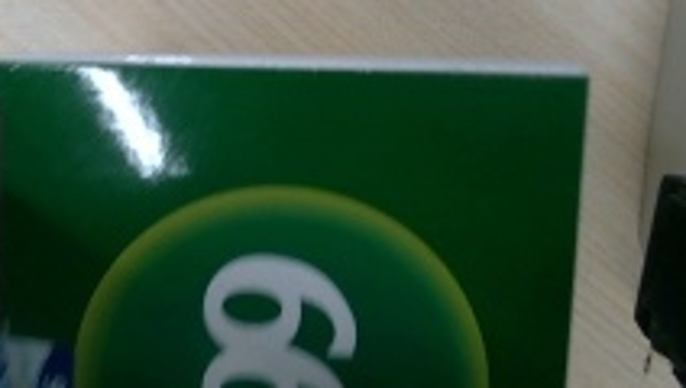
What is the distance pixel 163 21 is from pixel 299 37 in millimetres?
31

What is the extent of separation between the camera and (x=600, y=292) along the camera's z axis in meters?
0.178

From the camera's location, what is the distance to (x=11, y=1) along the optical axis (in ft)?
0.491

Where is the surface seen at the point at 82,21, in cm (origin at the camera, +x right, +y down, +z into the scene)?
(-6.0, -4.0, 15.2)

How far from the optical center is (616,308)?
0.587 feet

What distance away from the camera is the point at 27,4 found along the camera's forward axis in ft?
0.493

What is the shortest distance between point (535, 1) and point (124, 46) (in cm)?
9.3

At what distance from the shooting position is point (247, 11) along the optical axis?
6.15 inches

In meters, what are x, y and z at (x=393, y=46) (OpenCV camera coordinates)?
(0.011, -0.034, 0.162)

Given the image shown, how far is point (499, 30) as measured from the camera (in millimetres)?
164

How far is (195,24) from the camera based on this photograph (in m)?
0.155

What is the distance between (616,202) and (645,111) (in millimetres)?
22

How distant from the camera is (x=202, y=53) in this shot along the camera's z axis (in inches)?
6.17

